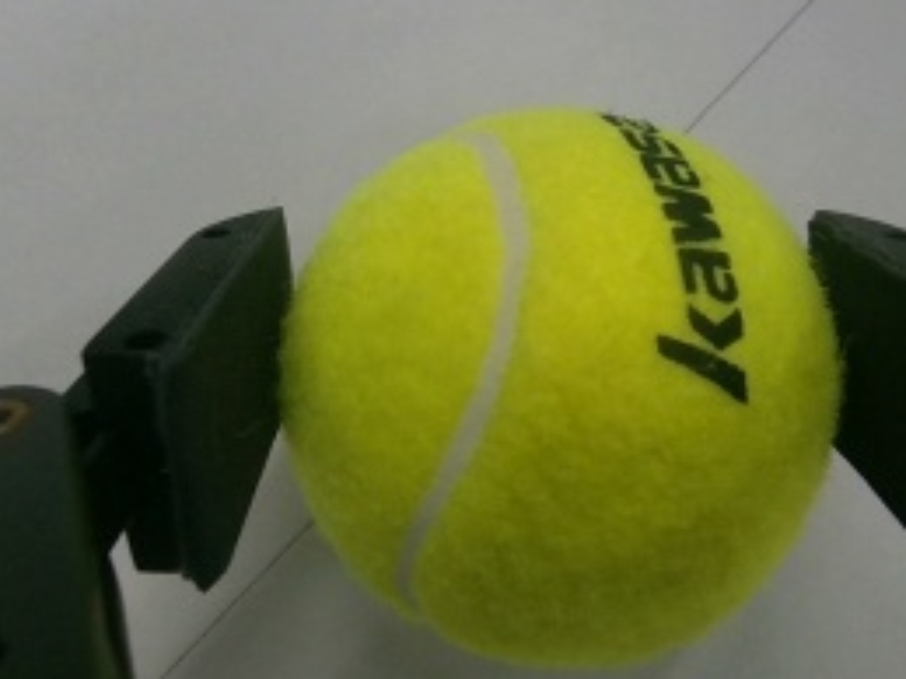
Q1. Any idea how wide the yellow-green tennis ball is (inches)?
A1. 2.3 inches

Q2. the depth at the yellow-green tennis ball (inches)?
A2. 2.4 inches

